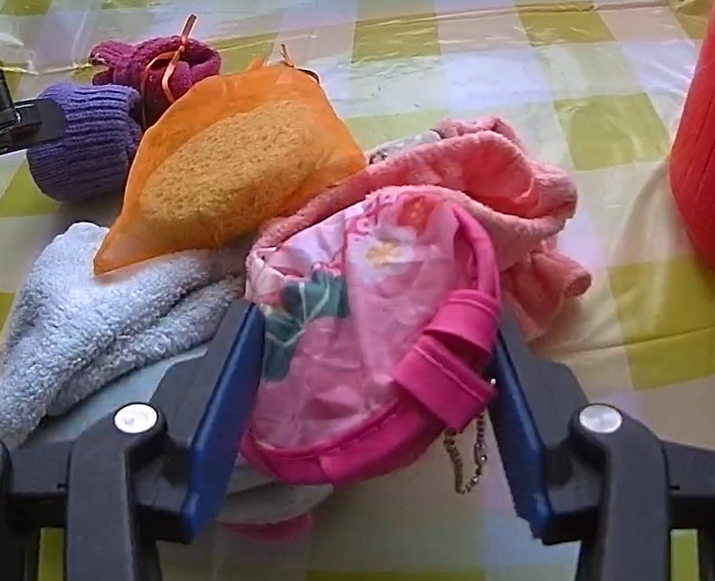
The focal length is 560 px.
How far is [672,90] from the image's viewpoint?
260mm

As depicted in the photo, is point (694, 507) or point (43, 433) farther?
point (43, 433)

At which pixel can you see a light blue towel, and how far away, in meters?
[100, 324], 0.161 meters

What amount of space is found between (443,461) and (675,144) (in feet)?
0.55

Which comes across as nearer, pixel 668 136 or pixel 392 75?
pixel 668 136

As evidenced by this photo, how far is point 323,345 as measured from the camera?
0.368 feet

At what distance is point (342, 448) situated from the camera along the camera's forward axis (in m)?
0.10

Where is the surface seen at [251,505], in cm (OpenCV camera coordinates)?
(-2.9, 6.1, 14.7)

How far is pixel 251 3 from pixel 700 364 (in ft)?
1.27

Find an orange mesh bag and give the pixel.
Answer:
(227, 170)

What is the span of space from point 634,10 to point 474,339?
1.080 feet

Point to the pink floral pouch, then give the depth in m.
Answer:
(363, 342), 0.110 m

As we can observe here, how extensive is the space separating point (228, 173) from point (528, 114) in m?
0.17

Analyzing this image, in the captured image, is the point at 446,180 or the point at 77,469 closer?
the point at 77,469

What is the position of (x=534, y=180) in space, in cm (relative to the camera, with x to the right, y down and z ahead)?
(5.8, -3.4, 17.3)

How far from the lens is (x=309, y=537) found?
0.568 ft

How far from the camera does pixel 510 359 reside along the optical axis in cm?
9.9

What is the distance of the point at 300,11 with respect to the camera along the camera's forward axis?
0.37 meters

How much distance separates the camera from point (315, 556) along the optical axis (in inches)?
6.67

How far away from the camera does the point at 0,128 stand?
143 millimetres
